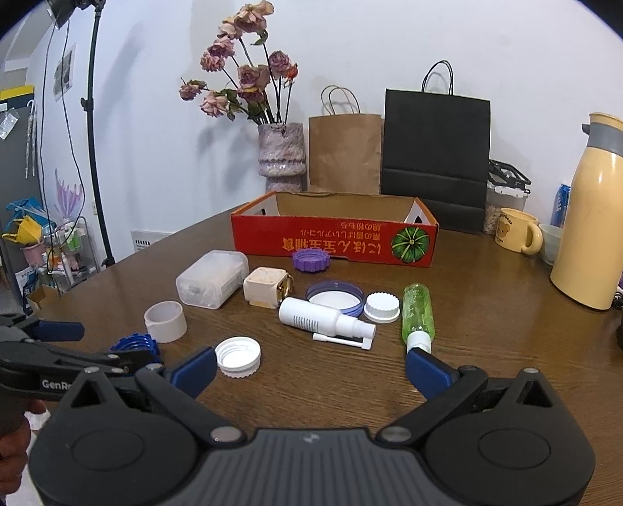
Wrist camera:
far object the brown paper bag at pixel 345,150 vs the mug at pixel 516,231 ... The brown paper bag
far object the open red cardboard box at pixel 335,241 vs the black bag at pixel 436,156 ... The black bag
far object the green spray bottle at pixel 419,313 vs the point at 190,98 ... The point at 190,98
far object the cream charger at pixel 267,287 vs the white spray bottle at pixel 325,318 ... The cream charger
